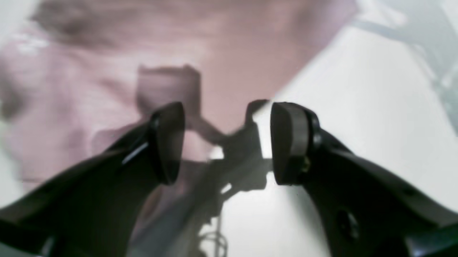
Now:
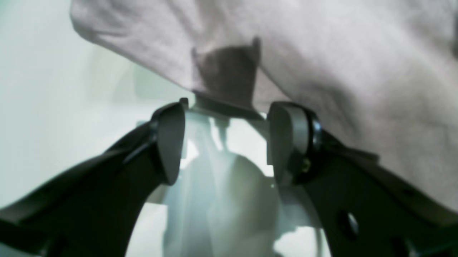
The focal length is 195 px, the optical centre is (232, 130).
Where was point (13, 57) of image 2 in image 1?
out of view
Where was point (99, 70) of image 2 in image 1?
[25, 61]
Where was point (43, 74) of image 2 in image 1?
out of view
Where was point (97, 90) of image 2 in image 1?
[24, 78]
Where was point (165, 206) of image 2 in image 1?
hidden
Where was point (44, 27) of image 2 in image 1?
out of view
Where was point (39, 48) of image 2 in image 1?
out of view
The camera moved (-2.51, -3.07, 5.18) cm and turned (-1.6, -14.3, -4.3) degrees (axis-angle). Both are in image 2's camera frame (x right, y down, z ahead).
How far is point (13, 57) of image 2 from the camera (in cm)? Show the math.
Same point in image 1: out of view, so can't triangulate
Depth: about 15.6 cm
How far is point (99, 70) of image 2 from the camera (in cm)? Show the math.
Same point in image 1: (25, 61)
Lens distortion: too large to triangulate
Depth: about 15.1 cm
